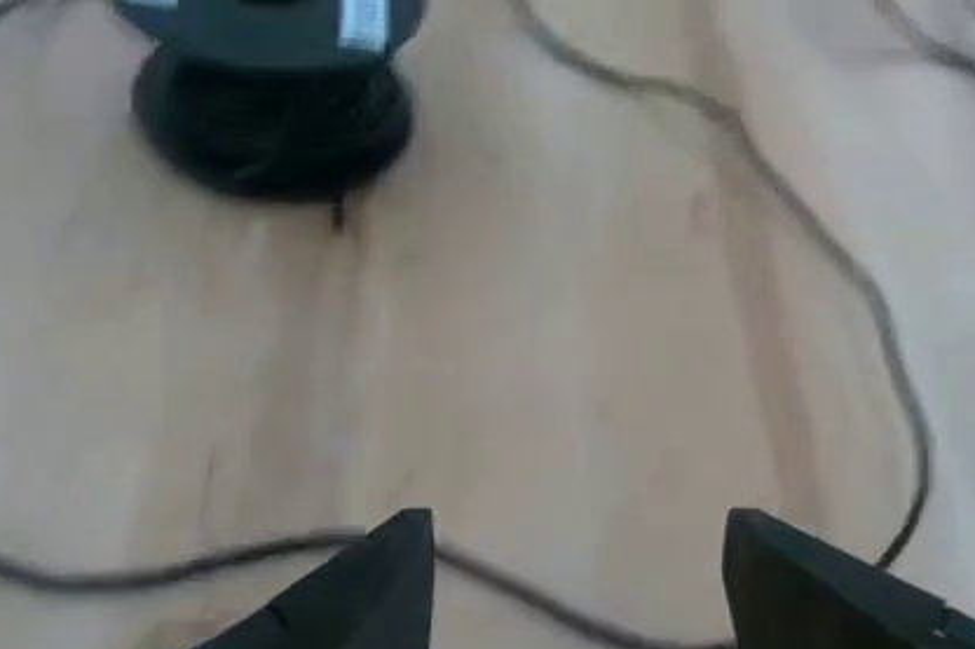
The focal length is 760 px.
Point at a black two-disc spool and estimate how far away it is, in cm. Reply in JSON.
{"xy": [310, 104], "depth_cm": 17.1}
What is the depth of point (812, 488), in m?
0.172
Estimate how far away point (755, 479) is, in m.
0.170
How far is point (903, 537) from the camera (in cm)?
17.2
